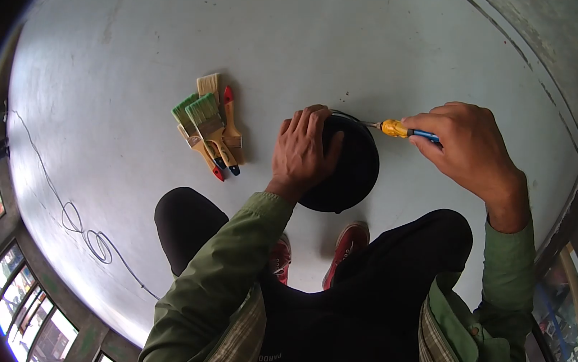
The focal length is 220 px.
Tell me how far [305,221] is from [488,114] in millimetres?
569

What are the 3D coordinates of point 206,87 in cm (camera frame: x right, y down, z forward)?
(-22.8, -25.0, 53.4)

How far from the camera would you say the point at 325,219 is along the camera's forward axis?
65.1 cm

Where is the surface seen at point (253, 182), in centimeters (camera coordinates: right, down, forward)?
(-9.9, 0.3, 62.2)

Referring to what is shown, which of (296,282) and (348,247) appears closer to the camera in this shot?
(348,247)

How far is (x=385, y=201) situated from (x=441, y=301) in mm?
422

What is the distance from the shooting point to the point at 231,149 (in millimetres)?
598

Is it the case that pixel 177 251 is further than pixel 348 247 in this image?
No

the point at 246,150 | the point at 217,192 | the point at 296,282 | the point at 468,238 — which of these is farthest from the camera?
the point at 296,282

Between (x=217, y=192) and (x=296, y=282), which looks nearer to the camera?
(x=217, y=192)

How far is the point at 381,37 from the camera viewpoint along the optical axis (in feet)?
1.415

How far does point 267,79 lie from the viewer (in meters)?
0.522

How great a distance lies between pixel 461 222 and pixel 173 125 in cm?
79.3

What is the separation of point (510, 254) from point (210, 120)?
0.651 meters

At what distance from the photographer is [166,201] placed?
399 mm

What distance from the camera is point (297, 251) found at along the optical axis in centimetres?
71.0

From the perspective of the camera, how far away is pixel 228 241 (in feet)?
0.969

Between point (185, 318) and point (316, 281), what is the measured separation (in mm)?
609

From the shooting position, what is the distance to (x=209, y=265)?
0.869ft

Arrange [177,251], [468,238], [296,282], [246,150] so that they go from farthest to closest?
[296,282] > [246,150] > [177,251] > [468,238]

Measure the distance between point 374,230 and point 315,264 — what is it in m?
0.232

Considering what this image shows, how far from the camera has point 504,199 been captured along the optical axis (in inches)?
5.29

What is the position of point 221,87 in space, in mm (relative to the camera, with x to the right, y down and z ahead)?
(-185, -247, 538)
